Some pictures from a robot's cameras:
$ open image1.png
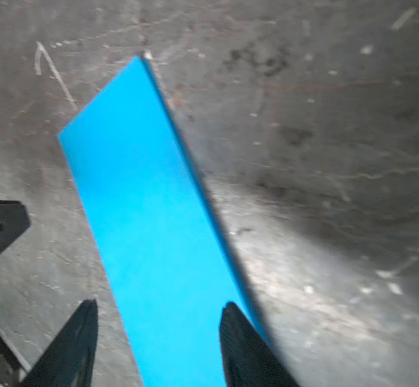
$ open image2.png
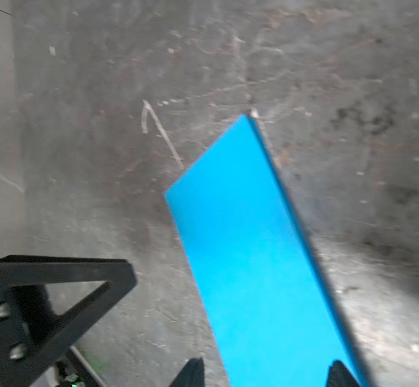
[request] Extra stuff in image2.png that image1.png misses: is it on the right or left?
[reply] left
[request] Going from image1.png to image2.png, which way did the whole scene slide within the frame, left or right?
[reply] right
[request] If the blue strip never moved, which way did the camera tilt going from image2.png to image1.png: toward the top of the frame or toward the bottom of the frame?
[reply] toward the bottom of the frame
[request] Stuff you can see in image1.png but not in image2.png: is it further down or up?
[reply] down
